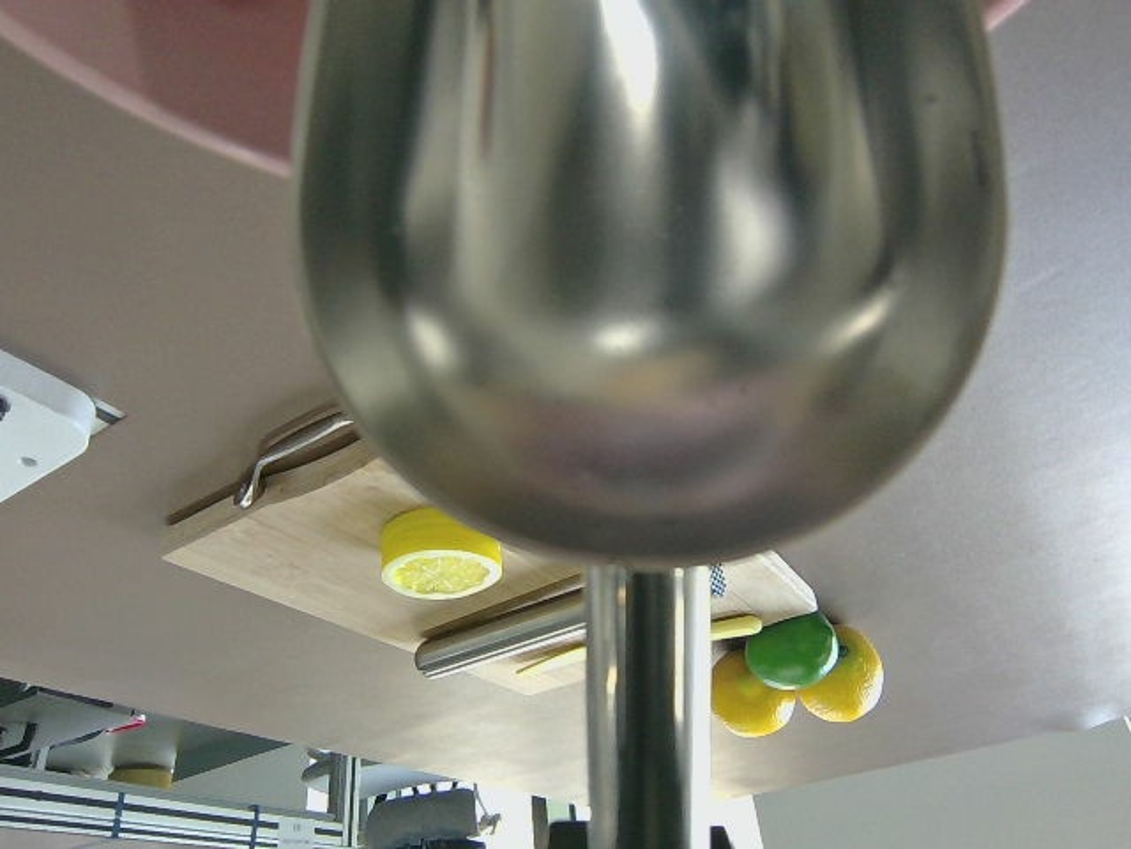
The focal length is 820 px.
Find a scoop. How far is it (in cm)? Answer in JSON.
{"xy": [654, 260], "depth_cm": 12.0}
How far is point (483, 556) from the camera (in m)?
0.394
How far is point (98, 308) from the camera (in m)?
0.292
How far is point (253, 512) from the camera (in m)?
0.380
